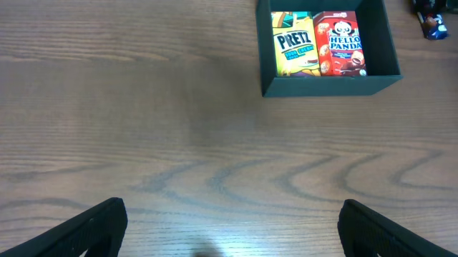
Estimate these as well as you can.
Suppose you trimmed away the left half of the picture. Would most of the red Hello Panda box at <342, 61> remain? Yes.
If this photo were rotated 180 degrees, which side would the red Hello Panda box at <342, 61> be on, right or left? Left.
